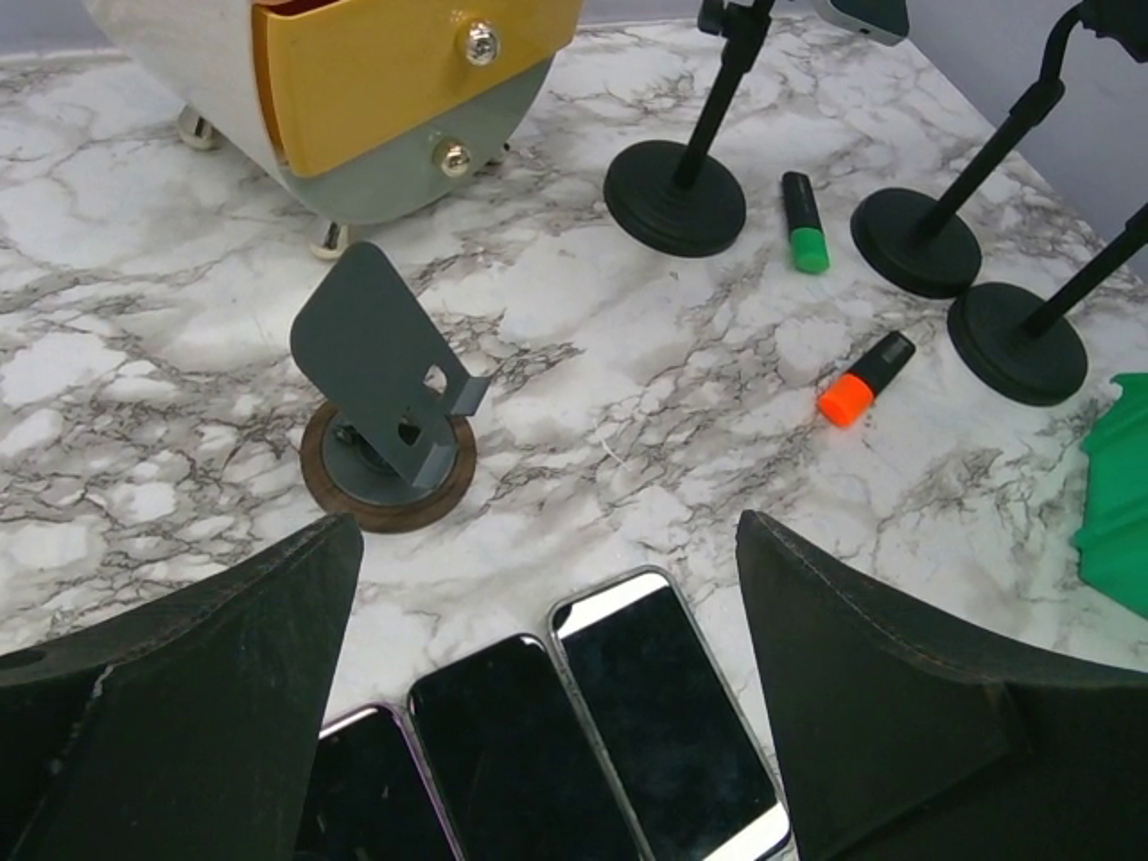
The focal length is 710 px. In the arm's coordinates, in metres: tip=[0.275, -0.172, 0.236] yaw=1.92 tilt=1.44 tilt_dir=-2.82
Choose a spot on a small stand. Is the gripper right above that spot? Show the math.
Small stand: pixel (388, 456)
Going straight down, the gripper lands at: (461, 718)
Gap right in the picture: about -0.046 m
Gap up in the picture: about 0.098 m
Picture right, in the arm's axes = (cos(yaw), sin(yaw)) = (cos(1.92), sin(1.92)) = (-0.342, 0.940)
Picture up, in the arm's axes = (-sin(yaw), cos(yaw)) = (-0.940, -0.342)
Move = gap right * picture right + gap up * picture up = -0.046 * (-0.342, 0.940) + 0.098 * (-0.940, -0.342) = (-0.076, -0.077) m
Goal = tip + move = (0.275, -0.172) + (-0.076, -0.077) = (0.199, -0.249) m
Distance to move = sqrt((-0.076)^2 + (-0.077)^2) = 0.108 m
Lined up (within 0.02 m)? 0.108 >= 0.02, so no
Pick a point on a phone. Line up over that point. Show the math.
Phone: pixel (684, 754)
Going straight down, the gripper lands at: (461, 718)
Gap right in the picture: about 0.109 m
Gap up in the picture: about -0.011 m
Picture right, in the arm's axes = (cos(yaw), sin(yaw)) = (cos(1.92), sin(1.92)) = (-0.342, 0.940)
Picture up, in the arm's axes = (-sin(yaw), cos(yaw)) = (-0.940, -0.342)
Move = gap right * picture right + gap up * picture up = 0.109 * (-0.342, 0.940) + (-0.011) * (-0.940, -0.342) = (-0.027, 0.106) m
Goal = tip + move = (0.275, -0.172) + (-0.027, 0.106) = (0.248, -0.066) m
Distance to move = sqrt((-0.027)^2 + 0.106^2) = 0.109 m
Lined up to begin with (within 0.02 m)? 0.109 >= 0.02, so no
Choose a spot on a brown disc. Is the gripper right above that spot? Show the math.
Brown disc: pixel (377, 519)
Going straight down, the gripper lands at: (461, 718)
Gap right in the picture: about -0.051 m
Gap up in the picture: about 0.096 m
Picture right, in the arm's axes = (cos(yaw), sin(yaw)) = (cos(1.92), sin(1.92)) = (-0.342, 0.940)
Picture up, in the arm's axes = (-sin(yaw), cos(yaw)) = (-0.940, -0.342)
Move = gap right * picture right + gap up * picture up = -0.051 * (-0.342, 0.940) + 0.096 * (-0.940, -0.342) = (-0.073, -0.081) m
Goal = tip + move = (0.275, -0.172) + (-0.073, -0.081) = (0.202, -0.253) m
Distance to move = sqrt((-0.073)^2 + (-0.081)^2) = 0.109 m
Lined up (within 0.02 m)? 0.109 >= 0.02, so no
